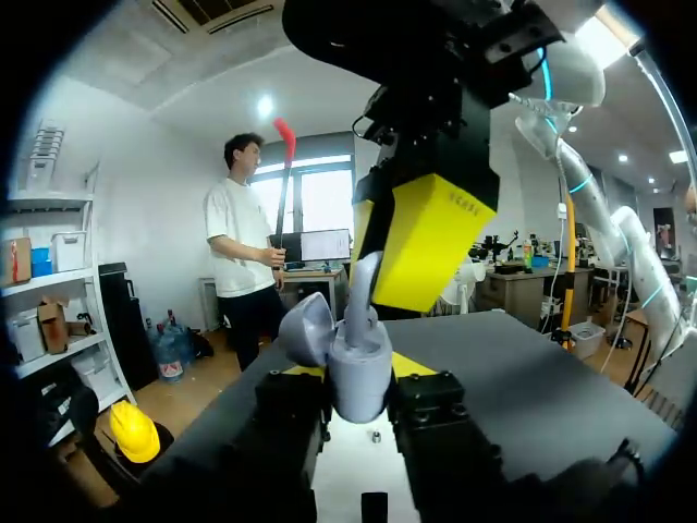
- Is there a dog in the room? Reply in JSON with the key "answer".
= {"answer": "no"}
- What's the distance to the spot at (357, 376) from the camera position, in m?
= 0.07
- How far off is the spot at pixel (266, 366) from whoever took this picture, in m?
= 0.41
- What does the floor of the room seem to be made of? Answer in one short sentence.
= It seems to be wood or a wood-look material.
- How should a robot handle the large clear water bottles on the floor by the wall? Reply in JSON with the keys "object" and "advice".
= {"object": "large clear water bottles", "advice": "Grip firmly around the neck or support from below, keep upright, and move slowly, since they may be heavy if full."}
